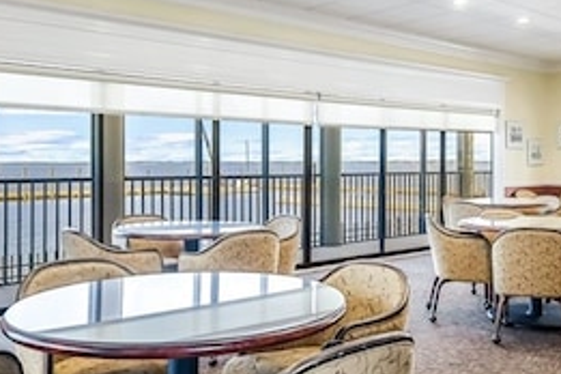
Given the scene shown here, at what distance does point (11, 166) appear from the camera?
6.60 m

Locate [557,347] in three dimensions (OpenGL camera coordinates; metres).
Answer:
(1.88, -1.08, -4.36)

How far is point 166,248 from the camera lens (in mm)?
5585

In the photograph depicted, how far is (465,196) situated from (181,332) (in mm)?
8252

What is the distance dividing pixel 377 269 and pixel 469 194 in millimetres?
7367

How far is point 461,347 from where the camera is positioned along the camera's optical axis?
4.44 m

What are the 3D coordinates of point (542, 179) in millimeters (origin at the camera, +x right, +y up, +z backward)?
(4201, 122, -10209)

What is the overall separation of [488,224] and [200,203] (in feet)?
10.3

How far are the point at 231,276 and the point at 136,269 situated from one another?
99cm

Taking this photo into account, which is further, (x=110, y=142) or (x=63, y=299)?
(x=110, y=142)

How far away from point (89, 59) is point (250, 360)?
3.90m

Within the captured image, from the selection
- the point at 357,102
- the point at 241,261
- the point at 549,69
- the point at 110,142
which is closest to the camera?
the point at 241,261

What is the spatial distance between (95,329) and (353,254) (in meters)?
6.77

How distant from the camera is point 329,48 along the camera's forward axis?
7.45 metres

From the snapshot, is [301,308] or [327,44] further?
[327,44]

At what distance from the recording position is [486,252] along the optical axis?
16.0ft

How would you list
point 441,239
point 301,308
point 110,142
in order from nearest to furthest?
point 301,308
point 441,239
point 110,142

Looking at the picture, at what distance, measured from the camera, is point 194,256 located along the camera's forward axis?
4103 mm

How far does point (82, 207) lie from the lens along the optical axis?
22.7ft

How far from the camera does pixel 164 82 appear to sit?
6249mm

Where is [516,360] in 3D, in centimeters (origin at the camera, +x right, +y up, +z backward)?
(151, -110, -412)

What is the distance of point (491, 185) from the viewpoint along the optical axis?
9.67 metres

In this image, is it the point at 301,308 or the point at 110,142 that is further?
the point at 110,142
